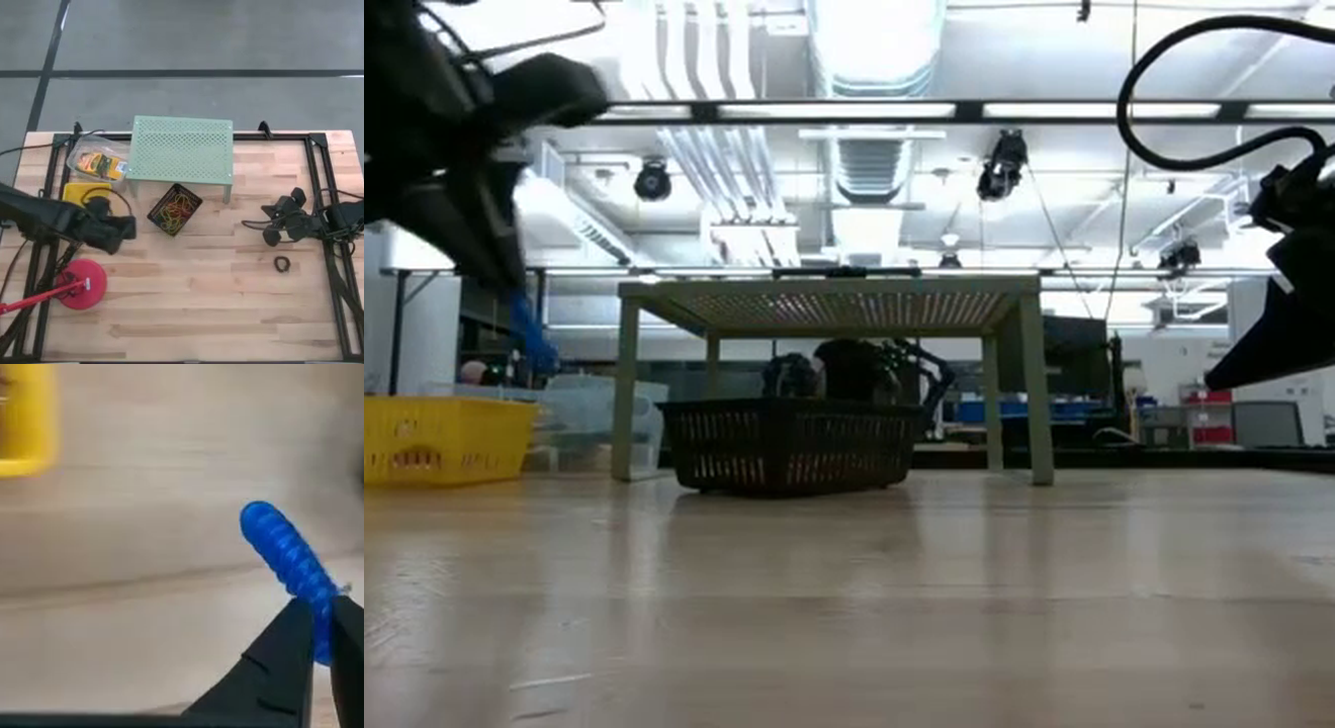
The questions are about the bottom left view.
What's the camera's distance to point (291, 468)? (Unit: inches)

8.9 inches

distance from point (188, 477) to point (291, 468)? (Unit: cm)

5.2 centimeters

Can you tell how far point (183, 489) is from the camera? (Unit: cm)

21.6 centimeters

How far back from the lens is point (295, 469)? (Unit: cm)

22.6 centimeters

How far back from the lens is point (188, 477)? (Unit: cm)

21.6 centimeters

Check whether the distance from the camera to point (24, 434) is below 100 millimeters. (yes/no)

No

